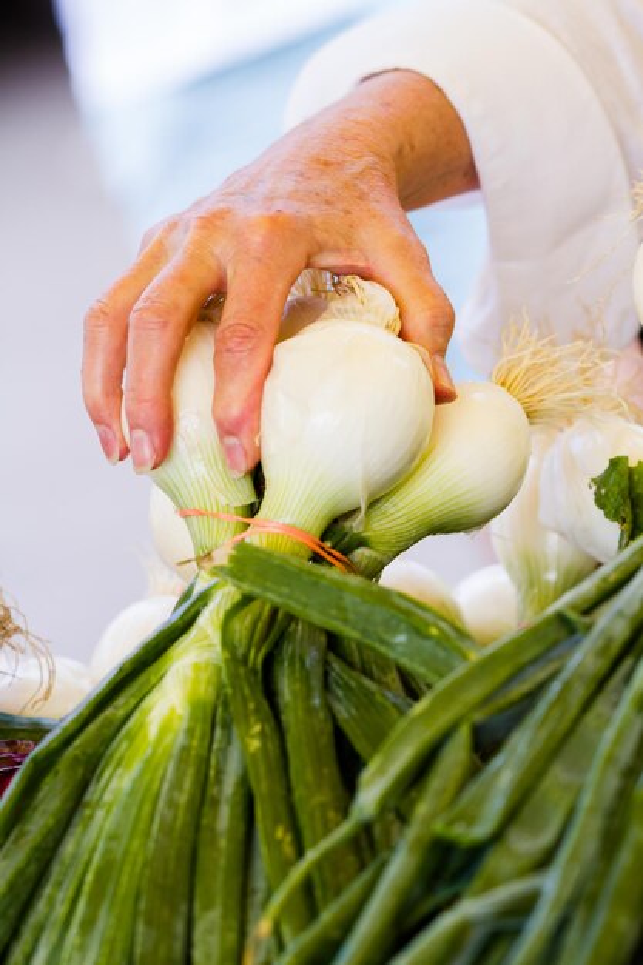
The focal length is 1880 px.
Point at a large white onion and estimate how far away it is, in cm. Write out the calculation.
Position in the image: (201, 447)
Edge pixels: (191, 330), (207, 552)
Apparent size = √((207 − 191)² + (552 − 330)²) = 223 px
Real size ≈ 8.1 cm
Distance = focal length × real size / apparent size = 1880 × 8.1 / 223 = 68.3 cm
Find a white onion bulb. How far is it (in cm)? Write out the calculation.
Position in the image: (340, 421)
Edge pixels: (273, 543), (383, 330)
Apparent size = √((383 − 273)² + (543 − 330)²) = 240 px
Real size ≈ 8.4 cm
Distance = focal length × real size / apparent size = 1880 × 8.4 / 240 = 65.8 cm
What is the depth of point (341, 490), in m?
0.66
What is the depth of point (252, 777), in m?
0.57
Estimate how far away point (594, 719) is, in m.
0.53
